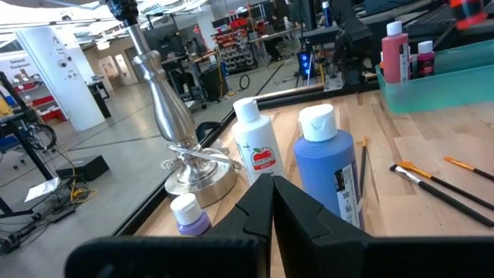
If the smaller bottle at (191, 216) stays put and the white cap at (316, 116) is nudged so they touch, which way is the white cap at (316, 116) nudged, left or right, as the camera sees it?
left

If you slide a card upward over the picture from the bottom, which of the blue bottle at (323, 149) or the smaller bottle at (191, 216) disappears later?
the blue bottle

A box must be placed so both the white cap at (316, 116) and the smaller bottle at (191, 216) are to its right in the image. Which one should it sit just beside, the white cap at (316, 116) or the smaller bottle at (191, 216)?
the smaller bottle

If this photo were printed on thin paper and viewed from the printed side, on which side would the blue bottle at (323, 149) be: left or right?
right

